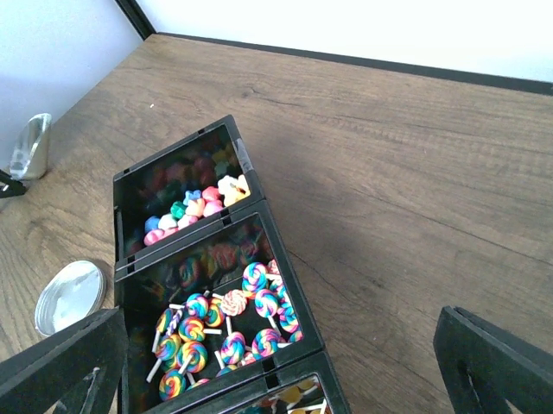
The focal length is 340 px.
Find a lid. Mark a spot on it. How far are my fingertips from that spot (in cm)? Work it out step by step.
Where the fingertips would meet: pixel (280, 328), depth: about 9.5 cm
Lid: pixel (73, 295), depth: about 38.3 cm
Ahead = object depth - fingertip depth = 38.3 - 9.5 = 28.8 cm
Right of the fingertips: about -23.2 cm
Down from the fingertips: about 6.7 cm
Total distance = sqrt(ahead^2 + right^2 + down^2) = sqrt(28.8^2 + (-23.2)^2 + 6.7^2) = 37.6 cm
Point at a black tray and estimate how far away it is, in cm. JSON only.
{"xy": [147, 190], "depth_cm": 37.1}
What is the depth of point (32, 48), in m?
0.635
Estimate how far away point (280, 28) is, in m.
0.525
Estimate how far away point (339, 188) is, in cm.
34.3
